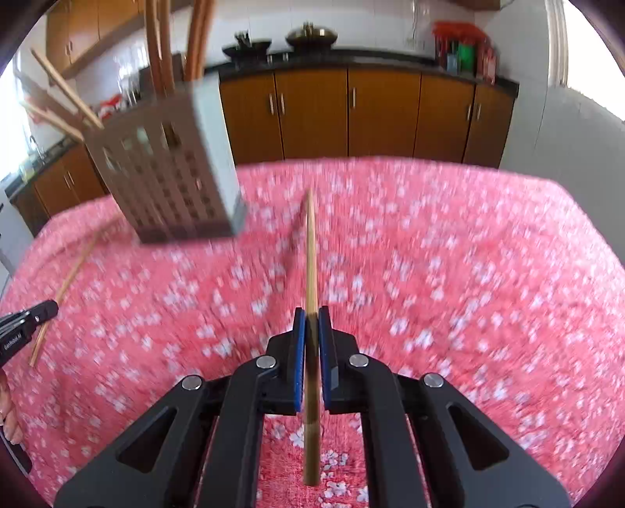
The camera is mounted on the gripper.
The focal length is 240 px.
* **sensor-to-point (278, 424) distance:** 10.7 centimeters
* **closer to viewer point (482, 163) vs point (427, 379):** point (427, 379)
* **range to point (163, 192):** 17.6 centimeters
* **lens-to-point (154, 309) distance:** 16.0 centimeters
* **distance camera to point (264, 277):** 18.1 centimeters
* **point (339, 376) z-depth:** 6.7 centimeters
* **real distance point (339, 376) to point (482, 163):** 181.4 centimeters
